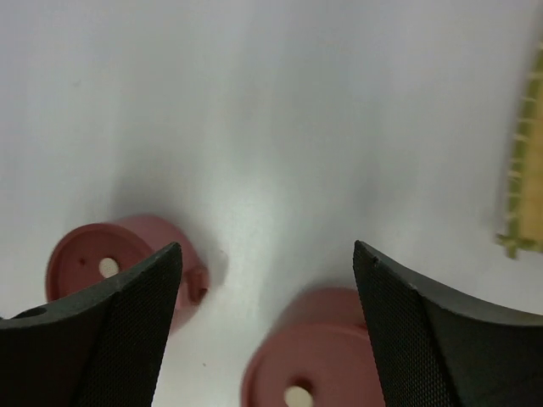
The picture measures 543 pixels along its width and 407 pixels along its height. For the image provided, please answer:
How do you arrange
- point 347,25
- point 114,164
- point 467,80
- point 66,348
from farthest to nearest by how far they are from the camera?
point 114,164, point 347,25, point 467,80, point 66,348

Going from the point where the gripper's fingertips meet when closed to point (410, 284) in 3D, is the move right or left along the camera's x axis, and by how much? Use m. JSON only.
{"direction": "right", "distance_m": 0.043}

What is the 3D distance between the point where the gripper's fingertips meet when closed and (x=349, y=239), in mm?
190

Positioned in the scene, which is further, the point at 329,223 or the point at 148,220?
the point at 148,220

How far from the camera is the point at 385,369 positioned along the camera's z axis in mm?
109

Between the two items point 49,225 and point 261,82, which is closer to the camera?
point 261,82

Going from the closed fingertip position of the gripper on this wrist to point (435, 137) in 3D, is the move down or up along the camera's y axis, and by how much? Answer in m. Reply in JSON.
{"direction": "up", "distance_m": 0.080}

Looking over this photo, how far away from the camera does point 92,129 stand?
0.38 m

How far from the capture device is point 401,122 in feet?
0.98

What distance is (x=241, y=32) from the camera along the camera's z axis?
0.33 m

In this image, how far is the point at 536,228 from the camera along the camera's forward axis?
0.866 ft

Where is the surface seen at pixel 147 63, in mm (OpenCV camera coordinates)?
(-133, -154, 358)

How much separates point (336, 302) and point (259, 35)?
26.3cm

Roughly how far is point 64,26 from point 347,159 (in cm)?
35.9

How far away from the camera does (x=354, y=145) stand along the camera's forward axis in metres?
0.31

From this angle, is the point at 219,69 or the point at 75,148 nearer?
the point at 219,69

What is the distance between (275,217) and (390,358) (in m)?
0.24

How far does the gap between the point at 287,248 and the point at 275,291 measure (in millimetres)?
48

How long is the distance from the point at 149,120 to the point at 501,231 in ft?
1.19

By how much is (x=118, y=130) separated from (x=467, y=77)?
35.5 cm

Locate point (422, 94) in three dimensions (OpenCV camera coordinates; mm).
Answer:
(135, -98, 293)

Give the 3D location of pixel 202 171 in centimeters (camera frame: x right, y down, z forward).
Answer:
(-7.2, -3.5, 35.4)

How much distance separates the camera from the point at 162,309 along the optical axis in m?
0.12

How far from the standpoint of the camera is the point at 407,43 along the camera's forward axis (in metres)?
0.29

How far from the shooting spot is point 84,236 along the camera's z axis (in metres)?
0.32

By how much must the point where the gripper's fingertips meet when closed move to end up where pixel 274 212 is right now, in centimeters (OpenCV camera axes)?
(0.6, -1.3, 18.9)

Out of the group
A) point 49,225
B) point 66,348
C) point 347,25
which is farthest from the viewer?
point 49,225
